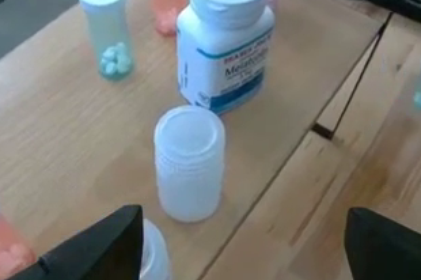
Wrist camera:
1. To pick up the white cap at pixel (x=189, y=131), how wide is it across (mm)?
about 31 mm
2. If you stretched a string from the white cap at pixel (x=189, y=131) straight to the blue label at pixel (x=241, y=73), how long would it be (mm)?
about 73 mm
3. Nearer to camera: the shelf at pixel (x=238, y=162), or the white cap at pixel (x=189, y=131)?
the white cap
4. What's the depth to the blue label at pixel (x=241, y=73) (mm)?
about 255 mm
